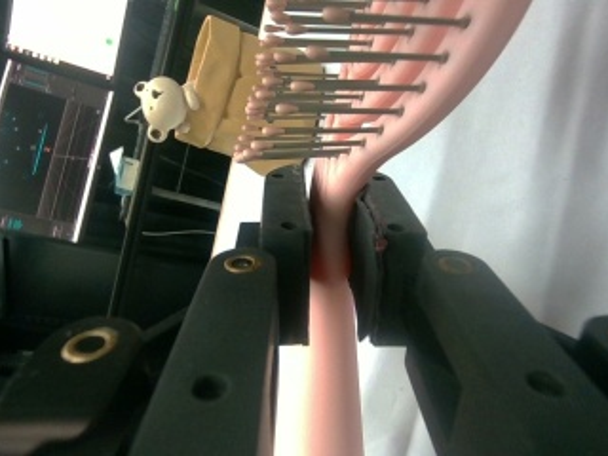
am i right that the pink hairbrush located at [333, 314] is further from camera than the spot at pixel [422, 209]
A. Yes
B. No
B

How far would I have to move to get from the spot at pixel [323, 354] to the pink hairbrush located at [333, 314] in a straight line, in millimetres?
10 millimetres

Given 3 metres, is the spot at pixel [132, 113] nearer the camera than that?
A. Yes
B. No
A

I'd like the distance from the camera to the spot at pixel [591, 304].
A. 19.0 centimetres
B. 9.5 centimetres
B

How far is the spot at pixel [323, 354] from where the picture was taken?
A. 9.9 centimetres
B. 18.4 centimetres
A

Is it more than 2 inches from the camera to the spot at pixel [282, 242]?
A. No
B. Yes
B

